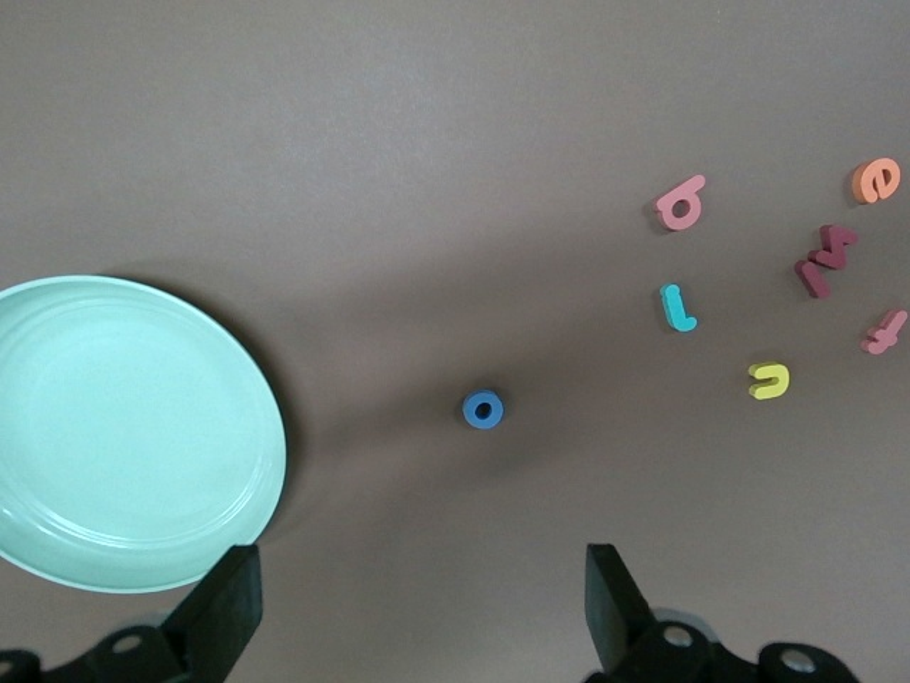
Q1. How far apart are the fingertips and the green plate at pixel 144,454?
A1. 9.9 inches

